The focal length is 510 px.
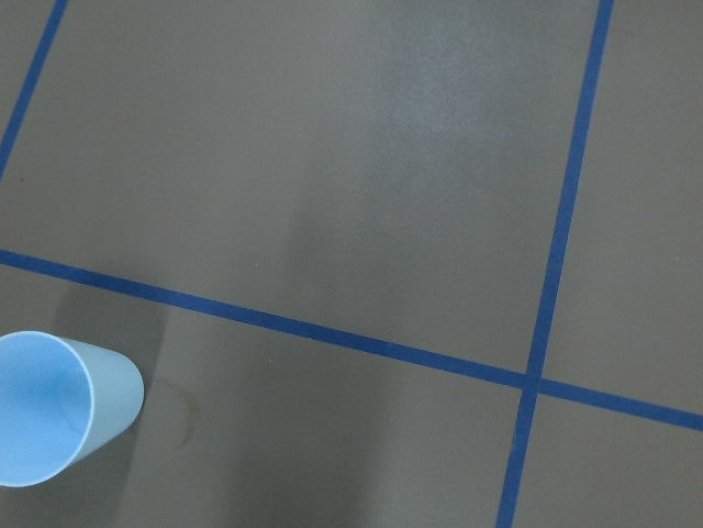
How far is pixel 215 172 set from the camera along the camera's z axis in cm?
35.9

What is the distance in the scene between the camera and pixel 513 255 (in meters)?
0.34

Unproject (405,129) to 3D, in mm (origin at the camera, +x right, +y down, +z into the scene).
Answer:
(38, -94, 358)

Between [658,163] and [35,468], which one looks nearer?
[35,468]

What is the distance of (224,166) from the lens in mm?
359

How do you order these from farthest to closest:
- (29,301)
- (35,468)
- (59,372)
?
(29,301) → (59,372) → (35,468)

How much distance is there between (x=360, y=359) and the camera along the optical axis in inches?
13.26

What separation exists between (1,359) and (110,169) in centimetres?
14.7

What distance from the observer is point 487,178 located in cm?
35.1

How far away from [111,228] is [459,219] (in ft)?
0.80

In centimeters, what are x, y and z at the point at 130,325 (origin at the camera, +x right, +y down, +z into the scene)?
(-15.1, 4.3, 34.6)

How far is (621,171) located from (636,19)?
0.12m

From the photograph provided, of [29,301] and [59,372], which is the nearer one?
[59,372]

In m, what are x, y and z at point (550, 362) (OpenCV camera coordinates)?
(0.131, 0.066, 0.333)

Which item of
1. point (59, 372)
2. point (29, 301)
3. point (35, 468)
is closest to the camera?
point (35, 468)

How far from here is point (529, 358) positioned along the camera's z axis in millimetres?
333

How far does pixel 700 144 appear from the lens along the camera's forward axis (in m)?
0.35

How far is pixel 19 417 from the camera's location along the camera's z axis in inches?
11.81

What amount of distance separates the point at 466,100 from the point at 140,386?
0.970 feet

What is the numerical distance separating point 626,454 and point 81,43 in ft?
1.57

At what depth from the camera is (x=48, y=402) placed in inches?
12.84

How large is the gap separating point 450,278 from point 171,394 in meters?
0.20
